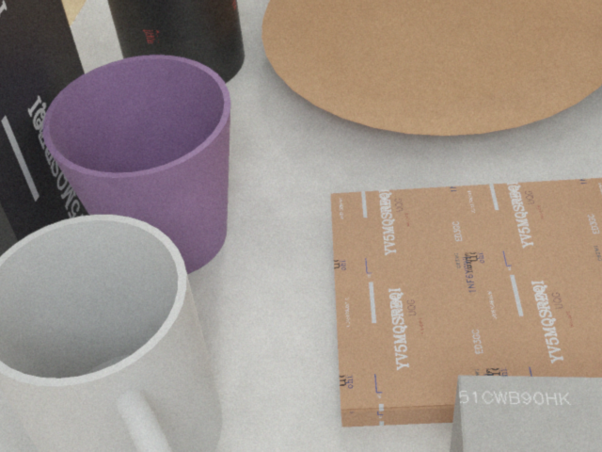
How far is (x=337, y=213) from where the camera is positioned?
1.414 ft

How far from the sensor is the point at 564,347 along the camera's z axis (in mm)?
368

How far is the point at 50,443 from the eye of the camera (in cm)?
31.3

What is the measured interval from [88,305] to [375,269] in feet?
0.43

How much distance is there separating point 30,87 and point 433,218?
0.651 feet

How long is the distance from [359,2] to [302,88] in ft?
0.37

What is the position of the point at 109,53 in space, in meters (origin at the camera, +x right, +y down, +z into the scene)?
(-0.125, -0.113, 0.561)

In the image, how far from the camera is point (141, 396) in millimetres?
289

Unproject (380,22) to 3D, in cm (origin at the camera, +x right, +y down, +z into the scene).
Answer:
(5.1, -13.1, 55.6)

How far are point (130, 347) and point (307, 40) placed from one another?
0.24 metres

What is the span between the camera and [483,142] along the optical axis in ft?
1.57

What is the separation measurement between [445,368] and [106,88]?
20.7 cm

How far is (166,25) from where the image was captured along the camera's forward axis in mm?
485

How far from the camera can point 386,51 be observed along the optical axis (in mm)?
534

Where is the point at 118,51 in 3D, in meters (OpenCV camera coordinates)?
(-0.119, -0.114, 0.562)

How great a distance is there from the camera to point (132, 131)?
1.427ft

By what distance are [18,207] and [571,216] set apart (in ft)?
0.85

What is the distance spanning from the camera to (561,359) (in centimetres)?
36.4
